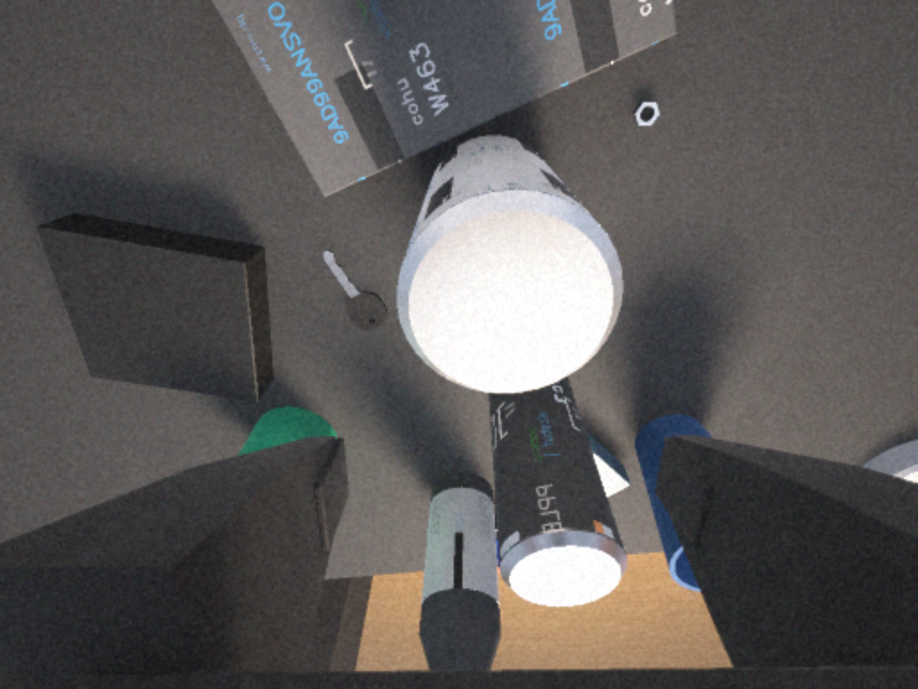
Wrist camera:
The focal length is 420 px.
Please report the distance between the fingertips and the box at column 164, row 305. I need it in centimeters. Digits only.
22.9

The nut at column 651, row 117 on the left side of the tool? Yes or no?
No.

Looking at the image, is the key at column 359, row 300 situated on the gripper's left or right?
left

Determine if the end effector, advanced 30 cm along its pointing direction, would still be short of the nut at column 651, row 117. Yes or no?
No.

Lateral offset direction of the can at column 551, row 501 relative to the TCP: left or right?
right

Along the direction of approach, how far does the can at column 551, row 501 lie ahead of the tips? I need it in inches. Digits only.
2.8

